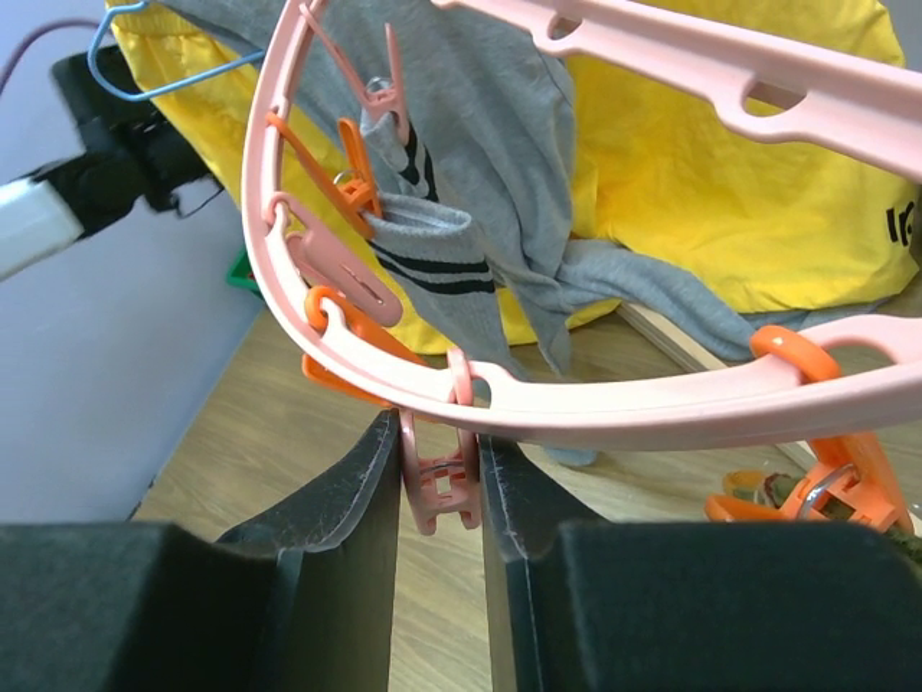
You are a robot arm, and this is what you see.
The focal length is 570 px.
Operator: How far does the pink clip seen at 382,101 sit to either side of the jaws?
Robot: left by 3.2 cm
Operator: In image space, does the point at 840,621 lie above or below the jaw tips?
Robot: below
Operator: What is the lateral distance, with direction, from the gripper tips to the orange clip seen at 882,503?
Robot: right by 13.4 cm
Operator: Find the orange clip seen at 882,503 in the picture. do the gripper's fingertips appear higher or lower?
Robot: higher
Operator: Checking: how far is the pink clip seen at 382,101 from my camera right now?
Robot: 26.9 cm
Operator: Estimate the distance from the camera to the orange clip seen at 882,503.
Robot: 17.1 cm
